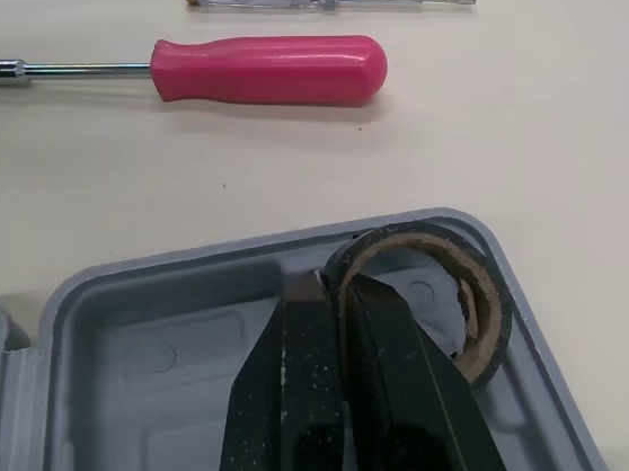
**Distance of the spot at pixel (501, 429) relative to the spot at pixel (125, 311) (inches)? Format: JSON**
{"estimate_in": 3.9}

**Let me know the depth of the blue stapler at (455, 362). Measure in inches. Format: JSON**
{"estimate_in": null}

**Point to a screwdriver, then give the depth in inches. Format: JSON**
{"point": [271, 68], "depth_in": 6.2}

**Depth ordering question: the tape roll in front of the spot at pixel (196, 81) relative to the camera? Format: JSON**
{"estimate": true}

